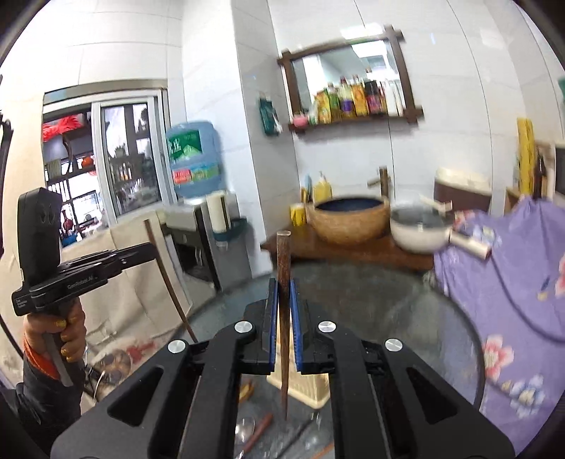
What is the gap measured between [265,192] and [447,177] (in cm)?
88.3

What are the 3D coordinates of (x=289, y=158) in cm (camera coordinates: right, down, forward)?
(3.9, -41.8, 126.3)

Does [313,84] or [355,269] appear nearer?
[355,269]

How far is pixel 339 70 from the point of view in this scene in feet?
3.182

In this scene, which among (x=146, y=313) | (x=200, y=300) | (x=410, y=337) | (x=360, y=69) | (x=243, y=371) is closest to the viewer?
(x=243, y=371)

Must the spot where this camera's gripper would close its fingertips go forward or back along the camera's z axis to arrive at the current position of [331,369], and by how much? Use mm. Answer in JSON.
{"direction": "back", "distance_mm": 69}

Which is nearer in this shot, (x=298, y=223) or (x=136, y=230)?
(x=136, y=230)

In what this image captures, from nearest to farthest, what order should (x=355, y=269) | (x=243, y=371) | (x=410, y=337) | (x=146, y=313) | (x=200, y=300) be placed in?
(x=243, y=371) < (x=410, y=337) < (x=355, y=269) < (x=146, y=313) < (x=200, y=300)

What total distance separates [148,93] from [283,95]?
83.6 cm

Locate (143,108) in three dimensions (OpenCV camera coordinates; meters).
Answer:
(-0.832, -0.710, 0.955)

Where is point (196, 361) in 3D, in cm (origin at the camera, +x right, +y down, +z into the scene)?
(-3.0, 4.6, 6.0)

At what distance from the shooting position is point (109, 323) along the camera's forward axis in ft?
2.648

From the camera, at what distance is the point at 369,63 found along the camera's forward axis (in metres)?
0.862

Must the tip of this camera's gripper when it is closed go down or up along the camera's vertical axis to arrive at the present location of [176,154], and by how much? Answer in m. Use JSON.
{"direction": "up", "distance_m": 0.397}

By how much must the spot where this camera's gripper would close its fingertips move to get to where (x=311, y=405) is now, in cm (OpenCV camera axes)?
(5.0, 27.8, 15.6)

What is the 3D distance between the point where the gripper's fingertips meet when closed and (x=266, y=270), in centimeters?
110.7

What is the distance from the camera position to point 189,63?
101.2cm

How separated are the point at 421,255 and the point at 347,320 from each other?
0.432 metres

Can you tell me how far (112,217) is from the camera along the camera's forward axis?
0.882 metres

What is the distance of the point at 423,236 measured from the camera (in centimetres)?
65.1

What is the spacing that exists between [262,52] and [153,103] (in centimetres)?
72.1

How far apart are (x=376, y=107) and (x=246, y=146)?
0.667 metres

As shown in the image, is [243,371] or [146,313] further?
[146,313]

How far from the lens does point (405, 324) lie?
0.424 meters

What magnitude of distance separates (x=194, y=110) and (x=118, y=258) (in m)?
1.273

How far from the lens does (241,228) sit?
1.065 meters

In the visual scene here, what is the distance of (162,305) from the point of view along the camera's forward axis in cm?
110.2
